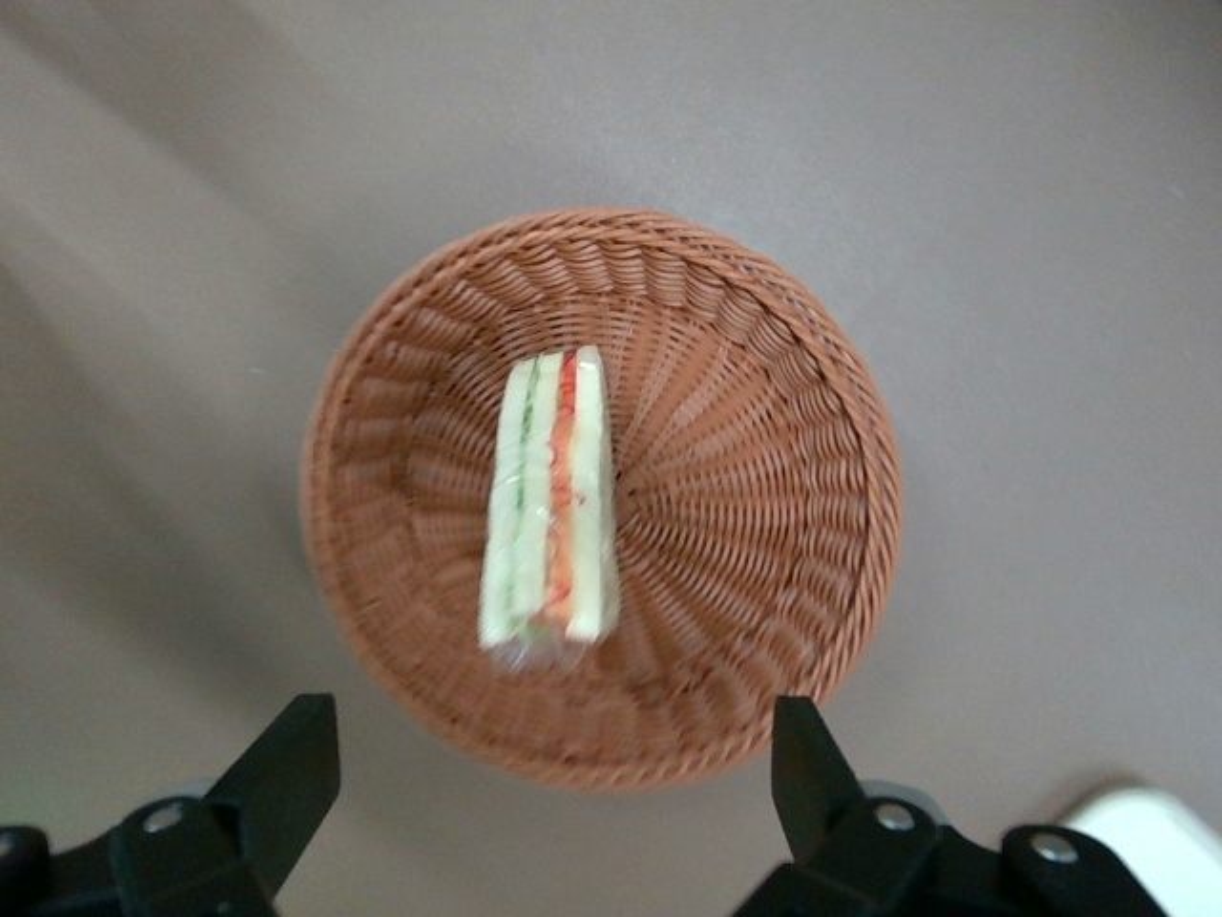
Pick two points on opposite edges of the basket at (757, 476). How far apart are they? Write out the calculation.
Real size ≈ 29.0 cm
Edges: (379, 679), (826, 312)
Apparent size = sqrt((826 - 379)^2 + (679 - 312)^2) = 578 px
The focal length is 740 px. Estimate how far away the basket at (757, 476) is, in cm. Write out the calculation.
Distance from the camera = focal length * real size / apparent size = 740 * 29.0 / 578 = 37.1 cm
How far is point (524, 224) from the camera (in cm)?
33.3
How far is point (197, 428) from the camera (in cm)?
42.3
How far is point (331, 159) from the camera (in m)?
0.39
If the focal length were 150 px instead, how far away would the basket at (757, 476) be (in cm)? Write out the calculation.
Distance from the camera = focal length * real size / apparent size = 150 * 29.0 / 578 = 7.5 cm
